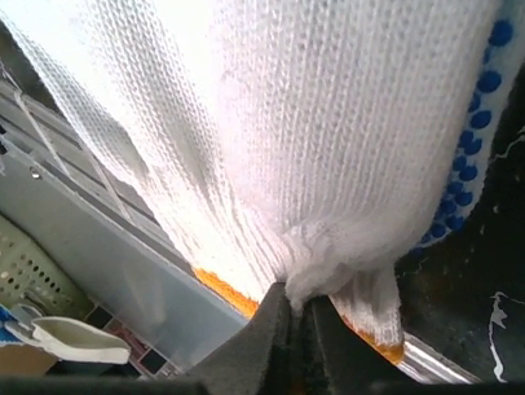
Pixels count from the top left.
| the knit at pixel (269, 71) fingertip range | 0.082 m |
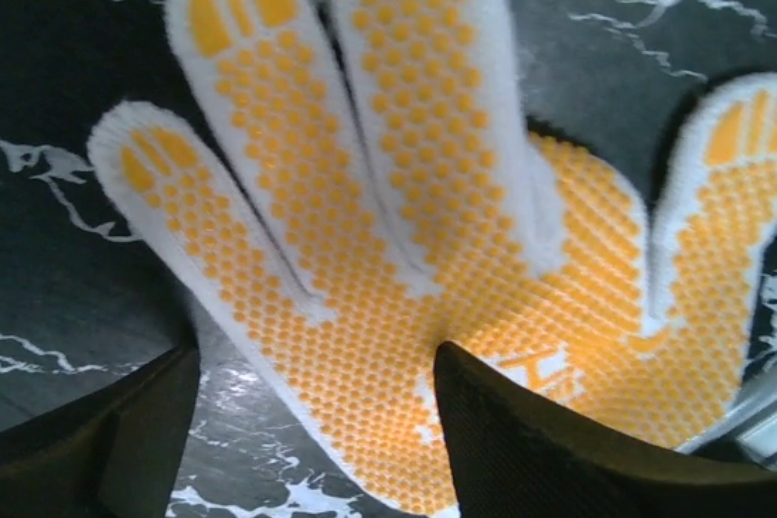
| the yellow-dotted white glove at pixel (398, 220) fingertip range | 0.046 m |
